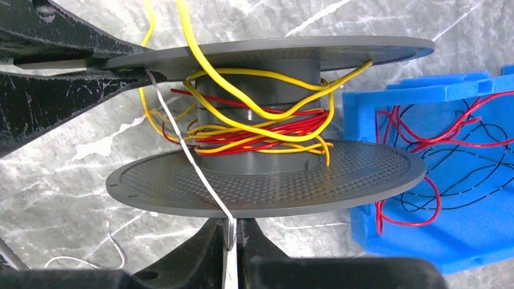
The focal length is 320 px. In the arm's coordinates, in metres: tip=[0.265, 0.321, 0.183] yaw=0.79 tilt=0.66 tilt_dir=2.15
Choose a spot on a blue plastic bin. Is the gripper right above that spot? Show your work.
Blue plastic bin: at (496, 230)
Where the gripper would land: (212, 155)
Offset right in the picture ≈ 0.255 m
Offset up in the picture ≈ -0.063 m
Picture right, in the arm's axes = (cos(yaw), sin(yaw)) = (cos(0.79), sin(0.79)) = (0.704, 0.710)
Picture up, in the arm's axes = (-sin(yaw), cos(yaw)) = (-0.710, 0.704)
Move = offset right × picture right + offset up × picture up = 0.255 × (0.704, 0.710) + (-0.063) × (-0.710, 0.704) = (0.224, 0.137) m
Goal = tip + move = (0.265, 0.321) + (0.224, 0.137) = (0.489, 0.458) m
Length of the move = √(0.224² + 0.137²) = 0.263 m
Lined up (within 0.02 m)? 0.263 ≥ 0.02, so no
